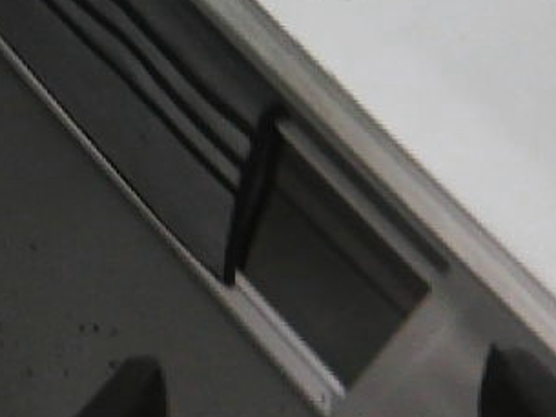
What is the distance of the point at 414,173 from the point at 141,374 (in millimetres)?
288

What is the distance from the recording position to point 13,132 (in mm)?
1318

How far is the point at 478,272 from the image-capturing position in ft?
1.231

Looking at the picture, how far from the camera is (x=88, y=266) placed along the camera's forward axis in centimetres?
124.0

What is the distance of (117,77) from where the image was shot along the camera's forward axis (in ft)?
2.156

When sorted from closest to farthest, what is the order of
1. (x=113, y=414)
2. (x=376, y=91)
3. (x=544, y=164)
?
(x=113, y=414), (x=544, y=164), (x=376, y=91)

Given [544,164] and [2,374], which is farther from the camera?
[2,374]

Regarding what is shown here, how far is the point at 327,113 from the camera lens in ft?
1.313

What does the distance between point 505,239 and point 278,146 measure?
8.55 inches

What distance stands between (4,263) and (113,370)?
21.2 cm

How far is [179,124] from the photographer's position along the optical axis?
24.44 inches

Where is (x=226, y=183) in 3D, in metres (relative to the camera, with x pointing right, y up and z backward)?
(-0.035, 0.018, -0.614)

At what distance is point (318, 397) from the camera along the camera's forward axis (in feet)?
2.475

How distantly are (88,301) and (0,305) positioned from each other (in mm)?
110

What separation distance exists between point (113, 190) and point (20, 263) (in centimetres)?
16.0

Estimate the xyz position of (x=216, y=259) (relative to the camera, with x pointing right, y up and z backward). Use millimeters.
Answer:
(-50, -41, -732)

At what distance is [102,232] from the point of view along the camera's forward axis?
1265mm

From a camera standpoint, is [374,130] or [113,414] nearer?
[113,414]

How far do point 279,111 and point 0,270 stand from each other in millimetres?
808

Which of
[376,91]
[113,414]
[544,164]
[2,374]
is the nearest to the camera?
[113,414]

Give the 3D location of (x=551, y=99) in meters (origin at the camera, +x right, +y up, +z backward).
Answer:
(0.107, 0.043, -0.343)

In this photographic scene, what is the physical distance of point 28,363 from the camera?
3.861 ft

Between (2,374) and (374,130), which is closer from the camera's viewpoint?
(374,130)
